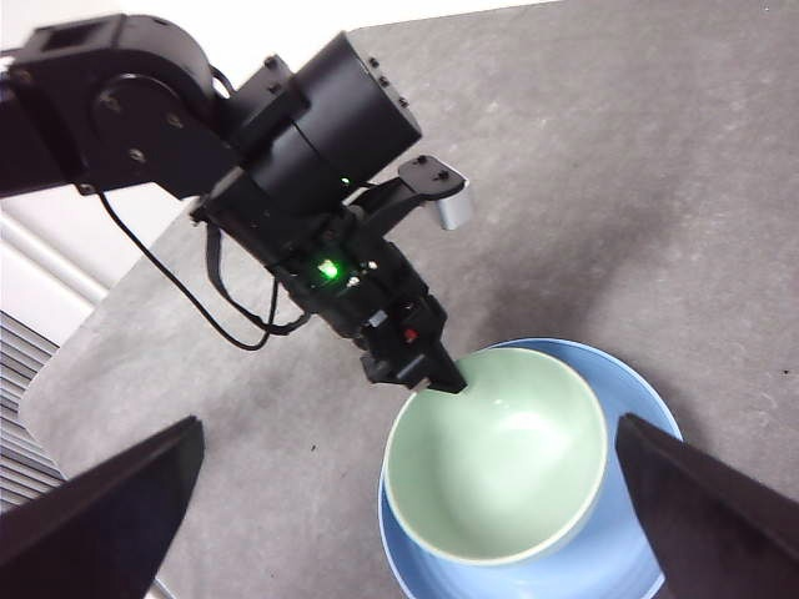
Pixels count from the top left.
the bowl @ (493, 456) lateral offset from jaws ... 0.055 m right
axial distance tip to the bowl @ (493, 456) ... 0.203 m
